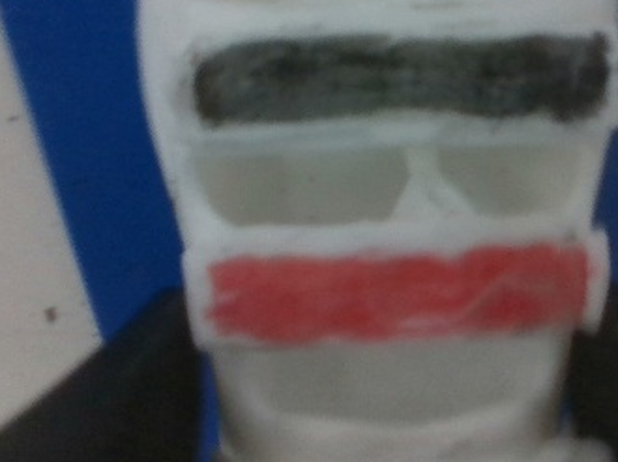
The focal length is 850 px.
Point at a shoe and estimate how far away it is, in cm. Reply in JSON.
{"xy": [396, 150], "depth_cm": 9.7}
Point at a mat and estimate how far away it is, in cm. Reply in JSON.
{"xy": [40, 17], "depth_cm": 11.8}
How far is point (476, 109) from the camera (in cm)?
9.7
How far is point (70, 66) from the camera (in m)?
0.122
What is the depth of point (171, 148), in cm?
9.6
